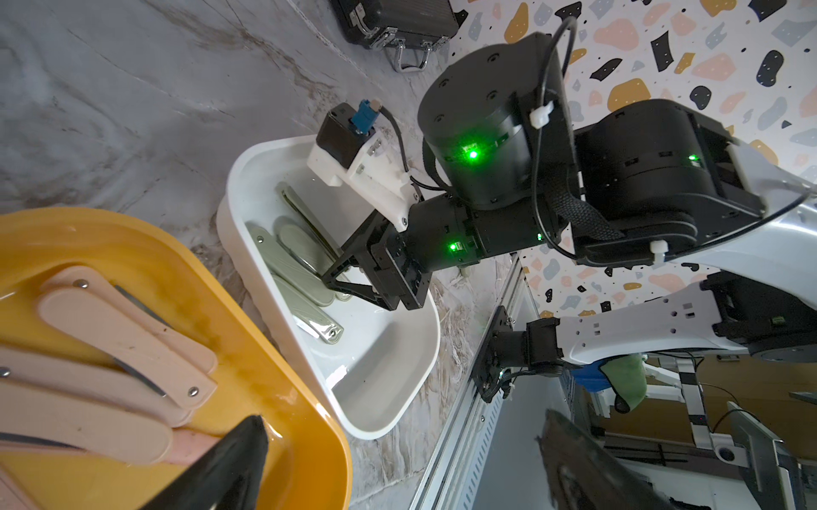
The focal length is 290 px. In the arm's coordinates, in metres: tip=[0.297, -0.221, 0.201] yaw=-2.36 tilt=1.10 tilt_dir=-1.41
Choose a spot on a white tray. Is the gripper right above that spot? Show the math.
White tray: at (364, 374)
Spot straight below the gripper: (216, 400)
Error right in the image ≈ 0.141 m
Error up in the image ≈ 0.016 m
Image right, in the arm's axes = (cos(yaw), sin(yaw)) = (cos(-2.36), sin(-2.36)) = (-0.710, -0.704)
Image up, in the arm's axes = (-sin(yaw), cos(yaw)) = (0.704, -0.710)
Move = error right × image right + error up × image up = 0.141 × (-0.710, -0.704) + 0.016 × (0.704, -0.710) = (-0.089, -0.111) m
New position = tip + move = (0.297, -0.221) + (-0.089, -0.111) = (0.208, -0.332) m
Length of the move = √((-0.089)² + (-0.111)²) = 0.142 m
Lined up (within 0.02 m)? 0.142 ≥ 0.02, so no
